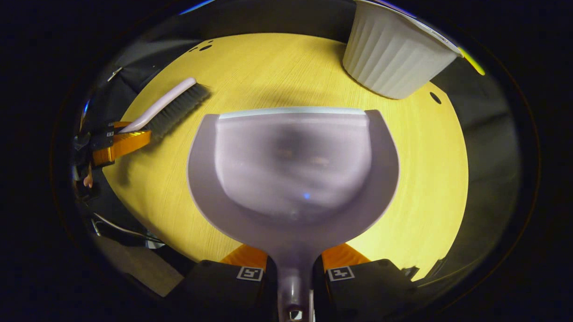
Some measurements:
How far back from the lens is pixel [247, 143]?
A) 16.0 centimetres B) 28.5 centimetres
A)
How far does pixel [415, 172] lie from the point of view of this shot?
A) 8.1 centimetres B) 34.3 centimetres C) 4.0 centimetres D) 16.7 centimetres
D)
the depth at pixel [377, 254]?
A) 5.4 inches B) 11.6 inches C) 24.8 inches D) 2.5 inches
A)
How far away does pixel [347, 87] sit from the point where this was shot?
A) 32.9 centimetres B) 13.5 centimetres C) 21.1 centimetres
C)
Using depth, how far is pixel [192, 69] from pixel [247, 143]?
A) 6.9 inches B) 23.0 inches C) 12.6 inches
C)
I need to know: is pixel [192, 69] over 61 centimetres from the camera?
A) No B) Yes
A)
